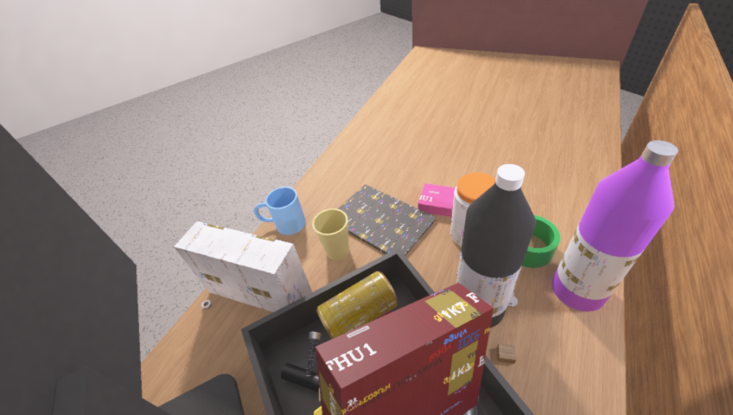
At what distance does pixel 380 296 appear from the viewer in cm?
55.9

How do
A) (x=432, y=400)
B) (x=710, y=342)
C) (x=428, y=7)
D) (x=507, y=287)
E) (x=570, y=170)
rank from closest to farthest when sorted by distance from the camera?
1. (x=432, y=400)
2. (x=507, y=287)
3. (x=710, y=342)
4. (x=570, y=170)
5. (x=428, y=7)

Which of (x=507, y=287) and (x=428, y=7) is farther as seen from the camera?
(x=428, y=7)

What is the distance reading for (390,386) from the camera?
1.153ft

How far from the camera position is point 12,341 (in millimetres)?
299

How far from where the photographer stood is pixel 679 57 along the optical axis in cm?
101.9

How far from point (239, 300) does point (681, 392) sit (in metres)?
0.80

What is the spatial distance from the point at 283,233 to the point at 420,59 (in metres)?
0.96

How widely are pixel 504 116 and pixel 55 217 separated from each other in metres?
1.04

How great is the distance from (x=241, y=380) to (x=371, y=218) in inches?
15.89

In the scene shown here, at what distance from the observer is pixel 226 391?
566 millimetres

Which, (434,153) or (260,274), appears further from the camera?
(434,153)

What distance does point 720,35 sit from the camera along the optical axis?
1.92 meters

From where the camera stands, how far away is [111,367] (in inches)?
16.46

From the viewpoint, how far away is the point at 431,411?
41.5cm

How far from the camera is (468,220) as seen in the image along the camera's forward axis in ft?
1.54

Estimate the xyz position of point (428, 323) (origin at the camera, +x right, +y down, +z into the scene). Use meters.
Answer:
(0.067, 0.126, 0.383)

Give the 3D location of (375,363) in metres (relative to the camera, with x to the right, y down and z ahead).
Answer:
(0.009, 0.149, 0.336)

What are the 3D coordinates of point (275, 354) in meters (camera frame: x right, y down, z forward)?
(-0.157, 0.253, 0.608)

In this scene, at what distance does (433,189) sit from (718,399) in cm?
56.7

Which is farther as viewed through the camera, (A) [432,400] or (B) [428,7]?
(B) [428,7]

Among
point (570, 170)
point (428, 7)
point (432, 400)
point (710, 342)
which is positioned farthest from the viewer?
point (428, 7)

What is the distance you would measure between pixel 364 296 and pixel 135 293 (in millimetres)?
364
